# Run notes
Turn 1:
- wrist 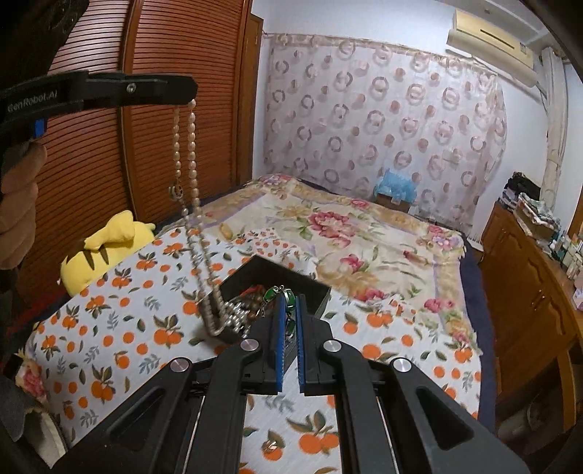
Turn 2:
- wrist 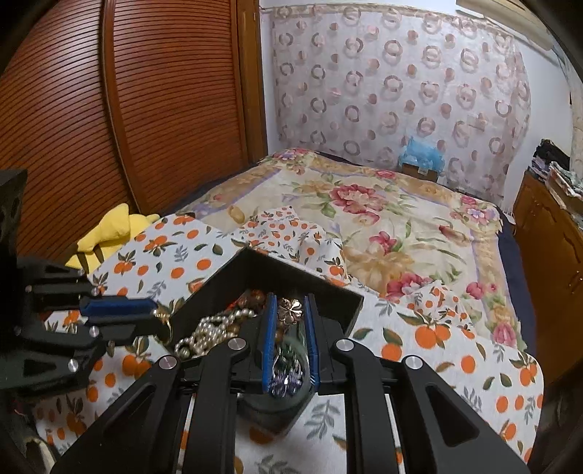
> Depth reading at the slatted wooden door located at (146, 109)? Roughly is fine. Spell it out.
Six hundred twenty-three millimetres
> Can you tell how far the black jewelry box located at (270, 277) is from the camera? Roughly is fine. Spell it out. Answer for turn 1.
Three hundred forty-three millimetres
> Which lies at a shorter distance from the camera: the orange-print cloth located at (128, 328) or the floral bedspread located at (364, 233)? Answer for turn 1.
The orange-print cloth
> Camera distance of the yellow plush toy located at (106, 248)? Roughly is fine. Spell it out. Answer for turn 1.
Five hundred forty-two millimetres
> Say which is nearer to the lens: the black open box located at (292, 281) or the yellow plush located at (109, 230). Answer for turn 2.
The black open box
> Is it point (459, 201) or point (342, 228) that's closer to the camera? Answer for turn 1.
Point (342, 228)
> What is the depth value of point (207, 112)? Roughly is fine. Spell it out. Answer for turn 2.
Nine hundred three millimetres
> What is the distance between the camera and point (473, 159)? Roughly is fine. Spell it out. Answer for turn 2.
One thousand two hundred fifty-one millimetres
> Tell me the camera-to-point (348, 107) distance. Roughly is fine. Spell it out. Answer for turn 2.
One thousand six hundred one millimetres
